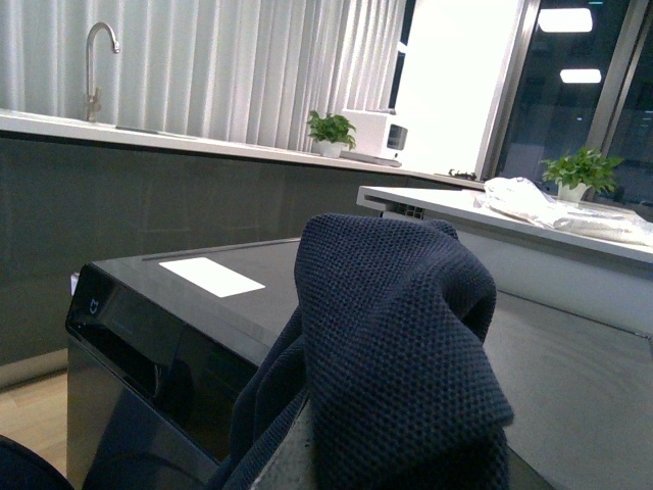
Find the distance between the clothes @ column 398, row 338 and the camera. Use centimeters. 6.5 cm.
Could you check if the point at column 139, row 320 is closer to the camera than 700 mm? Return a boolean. True
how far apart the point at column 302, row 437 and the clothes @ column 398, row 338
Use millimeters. 21 mm.
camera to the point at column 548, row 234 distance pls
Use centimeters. 65.4 cm.
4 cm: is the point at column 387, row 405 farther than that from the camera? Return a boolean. True
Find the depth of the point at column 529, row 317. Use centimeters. 59.6 cm.
